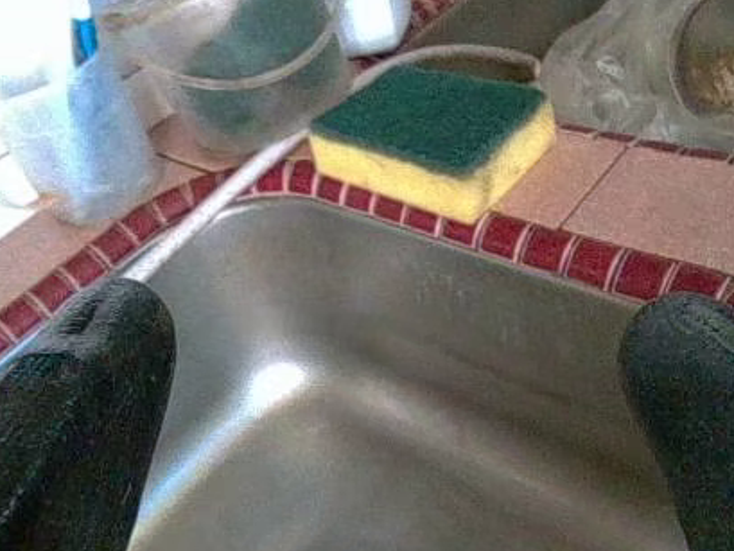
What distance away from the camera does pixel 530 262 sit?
293 mm

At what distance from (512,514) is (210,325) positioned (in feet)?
0.614

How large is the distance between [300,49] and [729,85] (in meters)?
0.375

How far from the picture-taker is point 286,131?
0.361 m

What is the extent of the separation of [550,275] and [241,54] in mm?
177

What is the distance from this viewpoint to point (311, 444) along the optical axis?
1.406 feet

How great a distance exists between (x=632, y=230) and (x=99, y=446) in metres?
0.245

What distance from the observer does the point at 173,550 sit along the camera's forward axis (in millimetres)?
398

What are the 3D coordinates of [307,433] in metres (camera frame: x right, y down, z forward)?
(-0.036, 0.094, 0.433)

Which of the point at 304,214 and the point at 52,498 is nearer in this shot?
the point at 52,498

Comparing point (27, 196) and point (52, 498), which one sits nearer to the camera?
point (52, 498)

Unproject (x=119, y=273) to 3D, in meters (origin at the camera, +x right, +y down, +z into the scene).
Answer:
(-0.120, -0.001, 0.347)

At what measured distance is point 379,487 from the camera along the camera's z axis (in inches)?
15.81

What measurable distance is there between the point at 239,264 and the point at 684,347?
0.317 m

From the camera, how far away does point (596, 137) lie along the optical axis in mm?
330

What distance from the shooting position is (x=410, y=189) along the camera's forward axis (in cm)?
31.7

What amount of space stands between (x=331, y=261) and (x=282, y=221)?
0.106ft

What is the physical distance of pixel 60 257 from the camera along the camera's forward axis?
14.28 inches

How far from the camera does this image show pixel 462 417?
0.390 metres

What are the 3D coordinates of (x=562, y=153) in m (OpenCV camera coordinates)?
(0.086, -0.054, 0.325)

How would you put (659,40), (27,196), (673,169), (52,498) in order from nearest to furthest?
(52,498), (673,169), (27,196), (659,40)

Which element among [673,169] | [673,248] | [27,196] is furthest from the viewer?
[27,196]

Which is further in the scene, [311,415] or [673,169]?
[311,415]
